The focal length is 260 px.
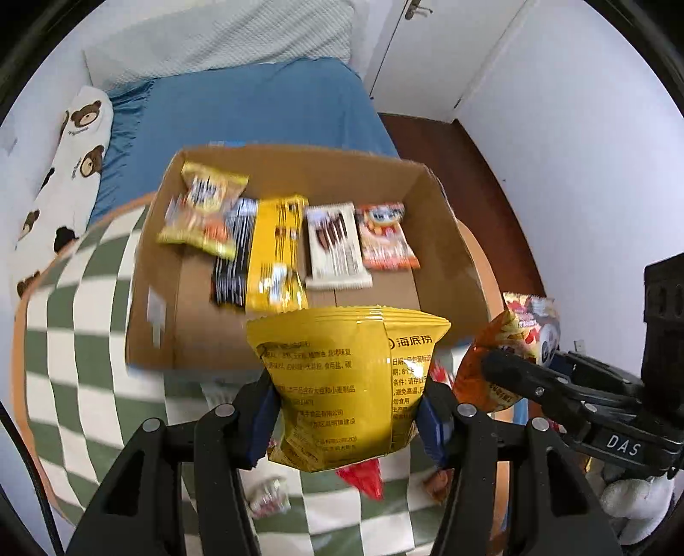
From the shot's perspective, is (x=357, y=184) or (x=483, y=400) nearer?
(x=483, y=400)

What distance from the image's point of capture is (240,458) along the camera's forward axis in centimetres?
6.1

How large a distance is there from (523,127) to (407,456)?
1913 mm

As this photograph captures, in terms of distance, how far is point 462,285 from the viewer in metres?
0.275

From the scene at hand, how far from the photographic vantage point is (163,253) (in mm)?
239

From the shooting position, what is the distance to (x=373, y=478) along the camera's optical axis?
0.857 ft

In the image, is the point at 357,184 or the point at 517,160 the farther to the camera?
the point at 517,160

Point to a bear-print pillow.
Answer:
(64, 170)

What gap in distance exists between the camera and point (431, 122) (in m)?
1.708

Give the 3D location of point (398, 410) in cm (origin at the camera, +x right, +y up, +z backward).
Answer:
(2.1, -4.4, -8.8)

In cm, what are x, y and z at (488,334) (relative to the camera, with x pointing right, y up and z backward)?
(7.4, -2.3, -11.7)

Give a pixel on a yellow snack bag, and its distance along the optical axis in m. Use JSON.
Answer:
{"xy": [342, 380], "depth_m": 0.085}

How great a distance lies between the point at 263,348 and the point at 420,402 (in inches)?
2.43

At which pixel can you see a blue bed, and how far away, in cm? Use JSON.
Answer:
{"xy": [256, 107], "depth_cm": 82.0}

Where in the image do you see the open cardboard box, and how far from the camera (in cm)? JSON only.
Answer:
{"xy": [154, 308], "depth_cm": 21.6}

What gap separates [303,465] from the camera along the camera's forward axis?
0.300 ft

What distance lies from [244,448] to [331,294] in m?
0.262

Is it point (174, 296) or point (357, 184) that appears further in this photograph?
point (357, 184)

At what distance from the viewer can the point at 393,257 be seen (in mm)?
342

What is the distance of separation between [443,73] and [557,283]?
5.290ft

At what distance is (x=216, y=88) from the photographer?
32.22 inches
